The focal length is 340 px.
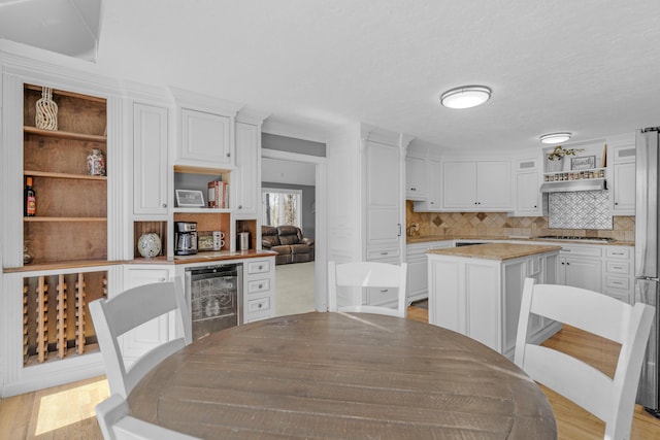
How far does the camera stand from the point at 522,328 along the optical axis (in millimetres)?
1204

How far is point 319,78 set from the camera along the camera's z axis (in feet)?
8.84

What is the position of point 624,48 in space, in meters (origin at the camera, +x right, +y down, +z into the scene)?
(1.96, -1.14, 2.24)

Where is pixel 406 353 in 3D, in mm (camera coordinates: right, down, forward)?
(252, 440, 1102)

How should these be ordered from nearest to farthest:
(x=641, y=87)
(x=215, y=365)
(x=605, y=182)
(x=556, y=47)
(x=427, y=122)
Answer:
(x=215, y=365), (x=556, y=47), (x=641, y=87), (x=427, y=122), (x=605, y=182)

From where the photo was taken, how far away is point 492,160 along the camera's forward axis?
560 centimetres

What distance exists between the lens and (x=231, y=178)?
132 inches

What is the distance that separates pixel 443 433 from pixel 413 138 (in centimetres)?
430

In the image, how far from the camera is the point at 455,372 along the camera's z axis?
0.96 metres

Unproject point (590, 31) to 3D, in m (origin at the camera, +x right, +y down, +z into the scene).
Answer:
(1.57, -1.14, 2.03)

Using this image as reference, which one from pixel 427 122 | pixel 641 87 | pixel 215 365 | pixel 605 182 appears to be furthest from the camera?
pixel 605 182

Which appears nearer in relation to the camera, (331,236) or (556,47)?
(556,47)

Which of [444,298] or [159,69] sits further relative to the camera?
[444,298]

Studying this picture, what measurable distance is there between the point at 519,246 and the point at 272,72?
9.24ft

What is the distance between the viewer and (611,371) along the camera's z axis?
2.66 meters

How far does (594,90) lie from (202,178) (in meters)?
3.74

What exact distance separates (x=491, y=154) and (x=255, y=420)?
5857mm

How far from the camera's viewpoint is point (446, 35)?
6.77ft

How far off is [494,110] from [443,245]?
238 cm

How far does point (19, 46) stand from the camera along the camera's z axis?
7.24 feet

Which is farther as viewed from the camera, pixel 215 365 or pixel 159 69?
pixel 159 69

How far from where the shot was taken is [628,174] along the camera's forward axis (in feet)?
14.8

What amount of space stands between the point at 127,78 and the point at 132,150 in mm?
567
